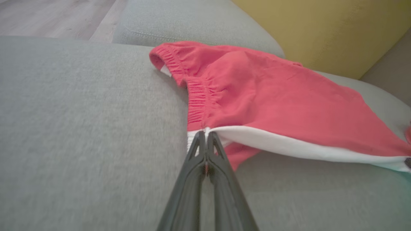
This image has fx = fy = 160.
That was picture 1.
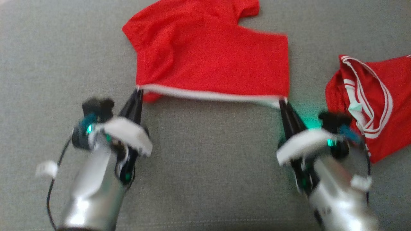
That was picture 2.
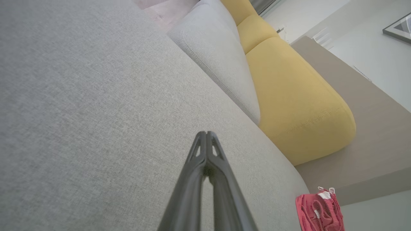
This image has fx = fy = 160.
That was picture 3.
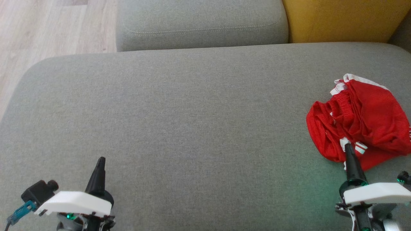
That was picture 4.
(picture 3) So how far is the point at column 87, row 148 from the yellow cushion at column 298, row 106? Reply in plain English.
Around 817 millimeters, point to point.
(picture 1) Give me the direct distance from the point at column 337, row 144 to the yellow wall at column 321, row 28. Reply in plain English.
That's roughly 507 millimeters.
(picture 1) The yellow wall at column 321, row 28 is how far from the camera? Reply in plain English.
Close to 476 millimeters.
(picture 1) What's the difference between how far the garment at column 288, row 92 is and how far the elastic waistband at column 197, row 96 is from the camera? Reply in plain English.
The gap is 61 millimeters.
